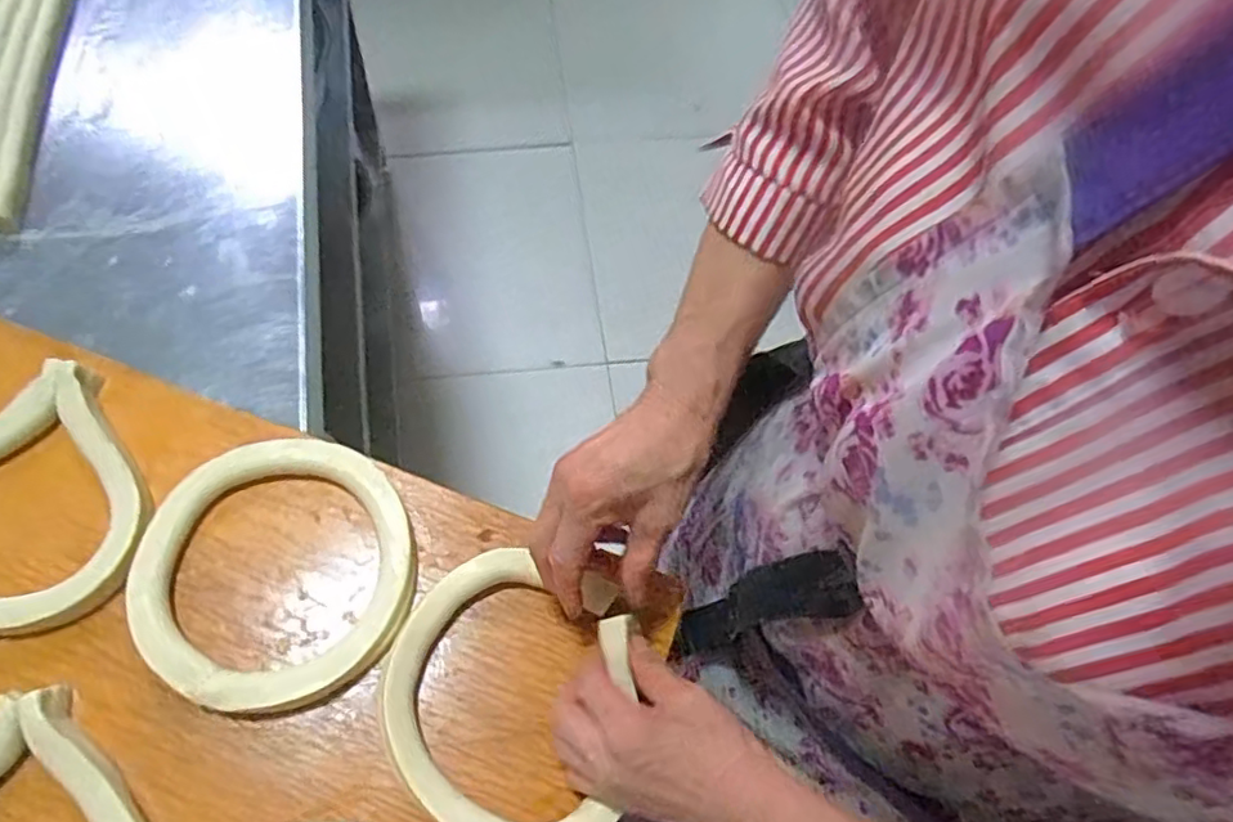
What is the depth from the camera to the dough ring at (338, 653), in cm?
46.8
